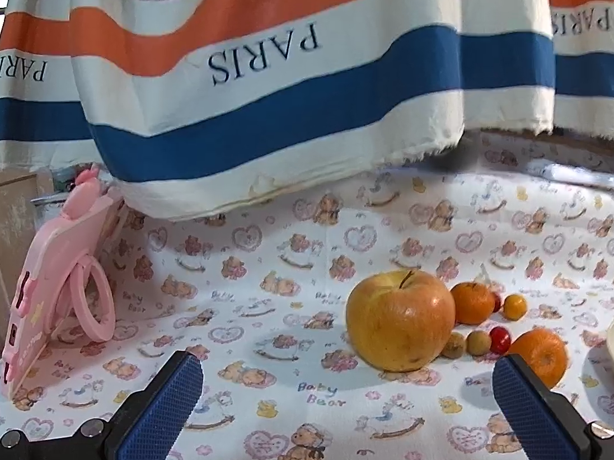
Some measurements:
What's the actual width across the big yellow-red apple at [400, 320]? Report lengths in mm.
~88 millimeters
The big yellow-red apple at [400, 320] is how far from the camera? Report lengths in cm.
~24.5 centimeters
